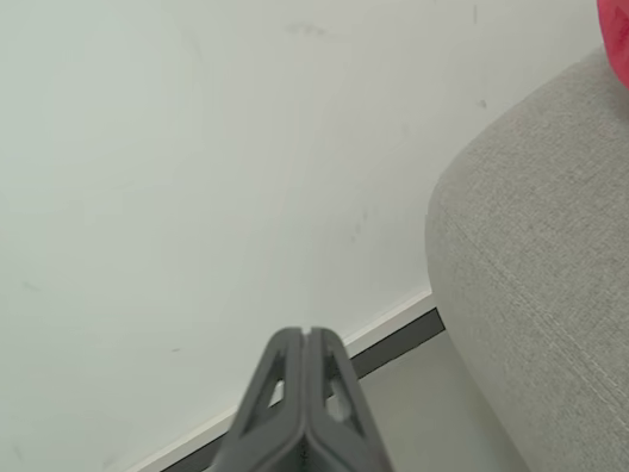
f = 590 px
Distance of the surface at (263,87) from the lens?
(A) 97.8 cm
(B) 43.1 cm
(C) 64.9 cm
C

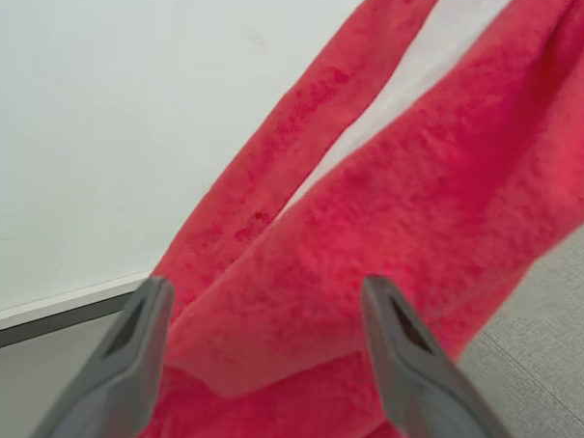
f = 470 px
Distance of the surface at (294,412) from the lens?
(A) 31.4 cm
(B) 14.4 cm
B

